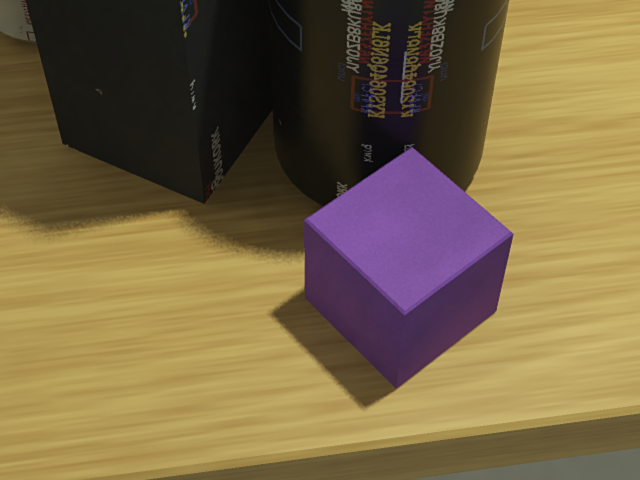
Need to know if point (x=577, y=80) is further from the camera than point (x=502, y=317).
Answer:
yes
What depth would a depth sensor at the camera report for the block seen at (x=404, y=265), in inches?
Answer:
~14.2 inches
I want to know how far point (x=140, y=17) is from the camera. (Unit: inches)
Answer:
~14.4 inches
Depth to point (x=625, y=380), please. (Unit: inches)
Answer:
~15.3 inches
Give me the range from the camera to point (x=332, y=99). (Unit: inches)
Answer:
~14.8 inches
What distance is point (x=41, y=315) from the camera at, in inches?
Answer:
~15.9 inches
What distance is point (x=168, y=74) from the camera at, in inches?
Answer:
~15.0 inches
